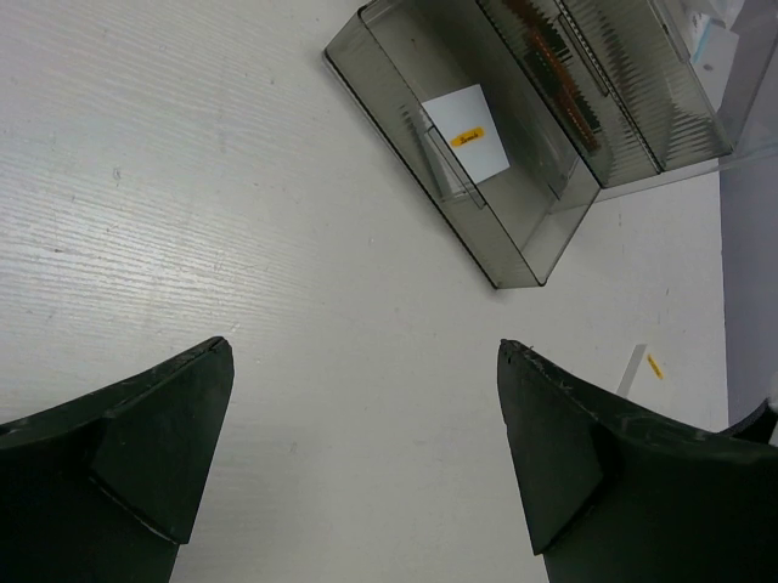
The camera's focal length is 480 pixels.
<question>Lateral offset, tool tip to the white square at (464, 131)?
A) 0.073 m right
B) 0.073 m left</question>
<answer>A</answer>
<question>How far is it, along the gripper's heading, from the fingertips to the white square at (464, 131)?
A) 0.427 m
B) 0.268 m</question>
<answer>B</answer>
